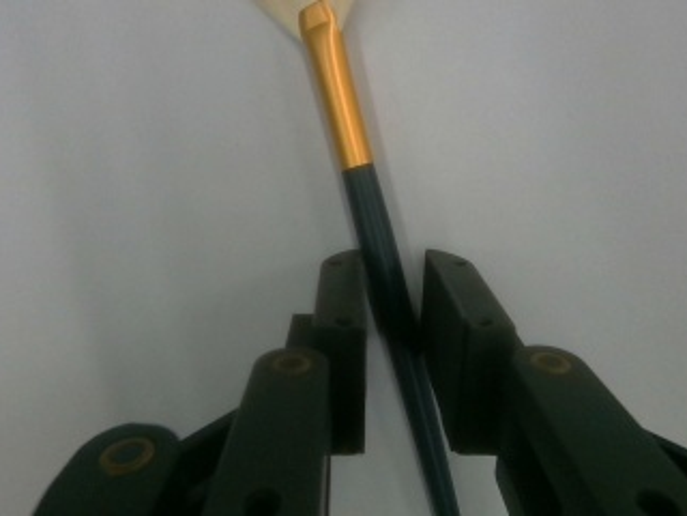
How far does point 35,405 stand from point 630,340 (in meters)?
0.145

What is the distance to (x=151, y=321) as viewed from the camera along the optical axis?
0.112 m

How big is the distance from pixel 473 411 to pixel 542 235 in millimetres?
54

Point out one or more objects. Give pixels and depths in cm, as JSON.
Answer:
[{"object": "dark handle", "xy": [389, 299], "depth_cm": 9.1}]

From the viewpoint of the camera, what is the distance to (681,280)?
0.109 metres

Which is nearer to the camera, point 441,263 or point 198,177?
point 441,263

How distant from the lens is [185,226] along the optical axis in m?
0.109

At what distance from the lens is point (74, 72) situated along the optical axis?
0.347 feet

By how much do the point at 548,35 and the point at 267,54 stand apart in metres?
0.064

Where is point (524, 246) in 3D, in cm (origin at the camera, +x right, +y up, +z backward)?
(4.3, 0.3, -10.9)

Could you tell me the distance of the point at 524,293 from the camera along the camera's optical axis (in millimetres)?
110

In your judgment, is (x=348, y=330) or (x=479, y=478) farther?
(x=479, y=478)

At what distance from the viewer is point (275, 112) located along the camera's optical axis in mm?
106

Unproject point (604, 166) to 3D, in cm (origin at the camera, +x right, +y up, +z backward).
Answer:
(6.0, 2.1, -10.7)

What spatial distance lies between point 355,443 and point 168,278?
0.062 metres

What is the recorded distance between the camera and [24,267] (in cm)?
11.1

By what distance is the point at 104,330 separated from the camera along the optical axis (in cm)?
11.2

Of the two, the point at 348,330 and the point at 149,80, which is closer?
the point at 348,330
